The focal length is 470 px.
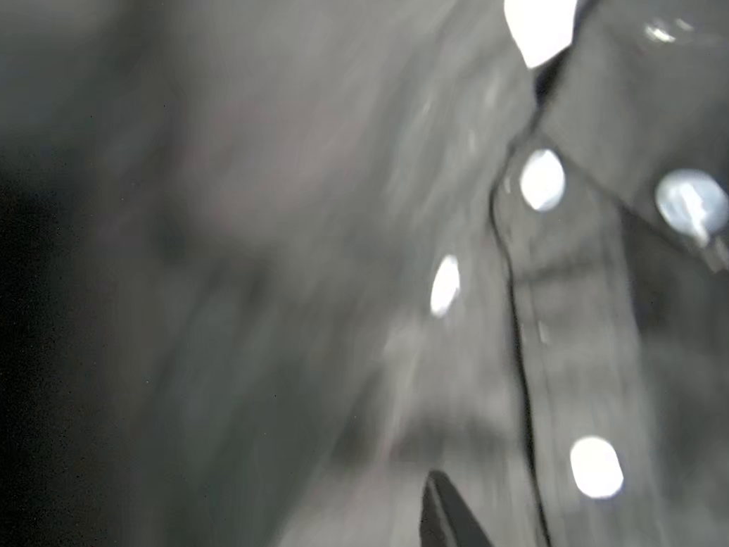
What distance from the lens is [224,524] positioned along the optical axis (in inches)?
3.19

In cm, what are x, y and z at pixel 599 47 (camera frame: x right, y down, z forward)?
(6.3, -5.8, 12.9)

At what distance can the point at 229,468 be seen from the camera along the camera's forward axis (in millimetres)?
101

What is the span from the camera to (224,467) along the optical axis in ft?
0.329

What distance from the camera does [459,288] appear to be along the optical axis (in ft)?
0.488

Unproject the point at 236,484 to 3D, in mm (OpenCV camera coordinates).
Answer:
(-27, 41, 103)

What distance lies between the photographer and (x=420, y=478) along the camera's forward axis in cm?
14.5

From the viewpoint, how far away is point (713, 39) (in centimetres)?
11.6

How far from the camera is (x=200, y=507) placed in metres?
0.094

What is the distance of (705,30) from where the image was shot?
0.382 feet

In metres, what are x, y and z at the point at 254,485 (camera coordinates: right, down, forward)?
(-0.025, 0.043, 0.107)

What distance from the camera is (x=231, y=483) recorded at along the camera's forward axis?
101 millimetres
